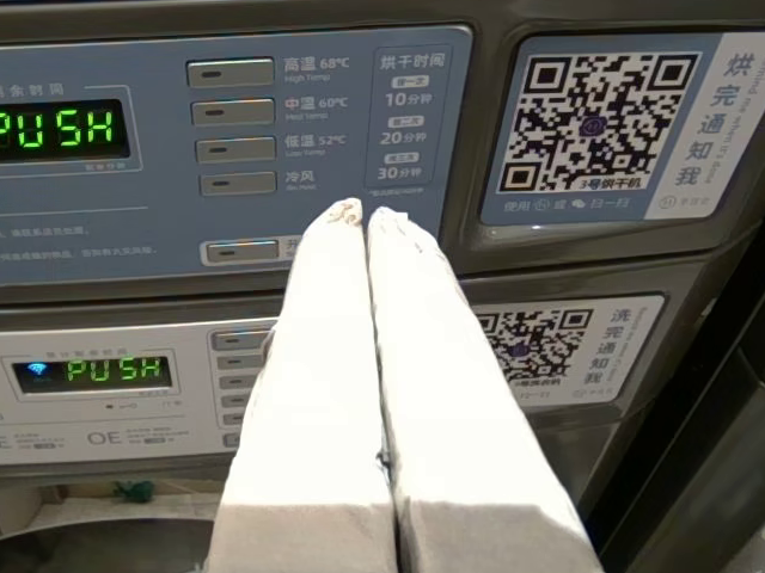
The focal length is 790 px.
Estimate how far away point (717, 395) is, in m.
0.51
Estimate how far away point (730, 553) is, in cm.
58.2
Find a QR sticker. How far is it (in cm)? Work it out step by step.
Location: (597, 110)
Opposite edges: (512, 122), (673, 122)
Size in the image = 673 - 512 = 161 px
Physical size ≈ 6.2 cm
Distance = focal length × physical size / size in the image = 790 × 6.2 / 161 = 30.4 cm
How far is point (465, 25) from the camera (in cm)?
24.8
